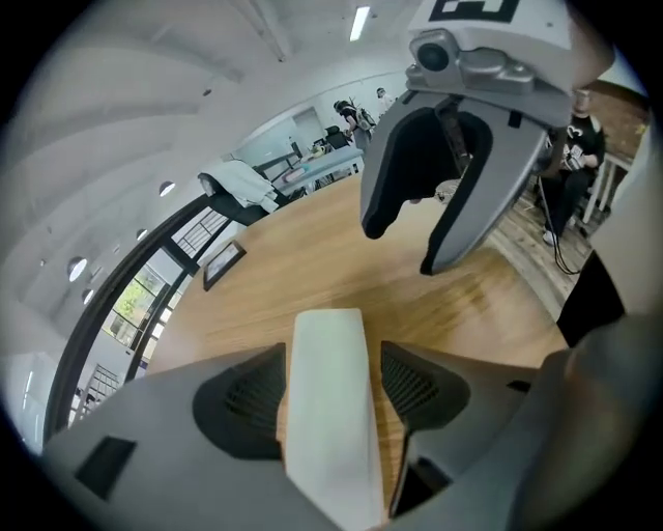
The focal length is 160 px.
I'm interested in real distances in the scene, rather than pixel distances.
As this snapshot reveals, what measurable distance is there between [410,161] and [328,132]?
3.453 meters

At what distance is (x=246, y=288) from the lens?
27.0 centimetres

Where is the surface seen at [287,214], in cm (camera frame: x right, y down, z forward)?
(-13.6, -16.6, 47.1)

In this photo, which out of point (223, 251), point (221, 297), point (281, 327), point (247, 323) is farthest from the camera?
point (223, 251)

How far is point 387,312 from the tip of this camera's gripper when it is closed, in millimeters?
55

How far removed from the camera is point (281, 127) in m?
3.769

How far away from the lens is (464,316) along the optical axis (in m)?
0.104

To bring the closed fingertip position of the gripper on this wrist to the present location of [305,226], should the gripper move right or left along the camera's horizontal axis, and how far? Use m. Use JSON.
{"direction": "left", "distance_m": 0.065}

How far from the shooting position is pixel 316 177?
1.098m

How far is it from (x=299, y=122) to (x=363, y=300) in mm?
6200

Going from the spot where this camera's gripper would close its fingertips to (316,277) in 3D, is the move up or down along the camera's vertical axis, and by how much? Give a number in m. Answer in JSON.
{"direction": "up", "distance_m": 0.039}

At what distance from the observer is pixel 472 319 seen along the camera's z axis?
0.099m

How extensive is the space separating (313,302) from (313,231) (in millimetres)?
170

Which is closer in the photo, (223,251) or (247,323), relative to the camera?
(247,323)

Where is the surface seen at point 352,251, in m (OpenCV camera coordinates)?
(0.032, -0.021, 0.219)

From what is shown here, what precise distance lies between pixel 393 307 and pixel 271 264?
0.756 ft

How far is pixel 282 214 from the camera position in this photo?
0.502 meters

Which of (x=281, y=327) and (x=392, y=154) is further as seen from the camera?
(x=281, y=327)

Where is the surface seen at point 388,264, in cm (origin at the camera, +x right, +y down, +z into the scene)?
(6.8, -0.2, 17.6)

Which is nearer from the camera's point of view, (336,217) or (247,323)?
(247,323)

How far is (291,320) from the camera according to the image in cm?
17.7

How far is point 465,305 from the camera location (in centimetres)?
11.0

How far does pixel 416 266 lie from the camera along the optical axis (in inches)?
6.25

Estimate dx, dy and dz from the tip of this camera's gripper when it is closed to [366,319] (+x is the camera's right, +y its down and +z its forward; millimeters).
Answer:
(26, -2, 33)

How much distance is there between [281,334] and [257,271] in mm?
169

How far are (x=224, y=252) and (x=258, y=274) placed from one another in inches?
12.18

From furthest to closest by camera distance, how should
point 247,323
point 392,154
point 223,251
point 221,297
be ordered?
1. point 223,251
2. point 221,297
3. point 247,323
4. point 392,154
